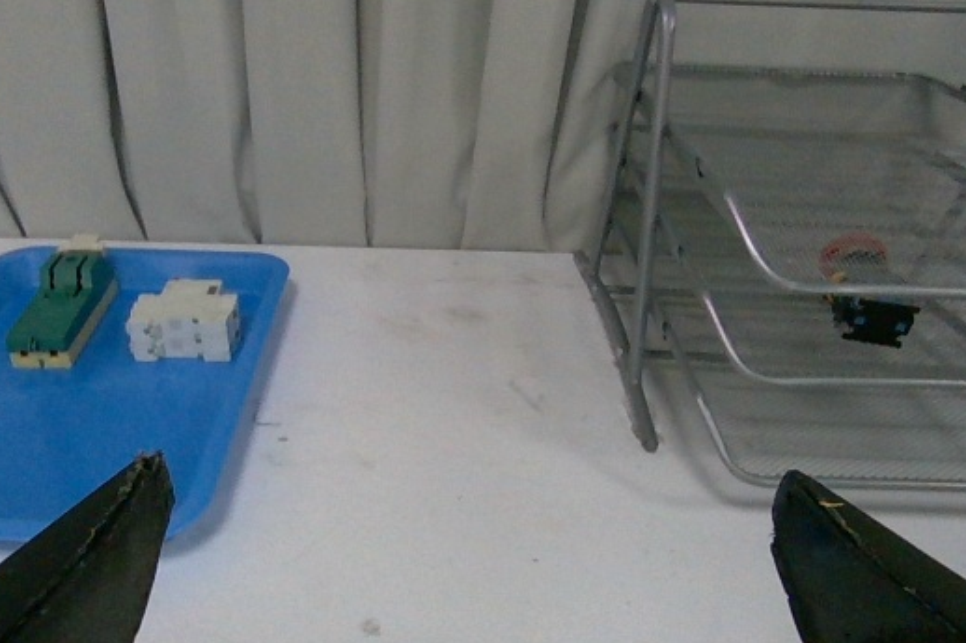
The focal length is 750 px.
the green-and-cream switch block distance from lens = 577 mm
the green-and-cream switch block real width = 52 mm
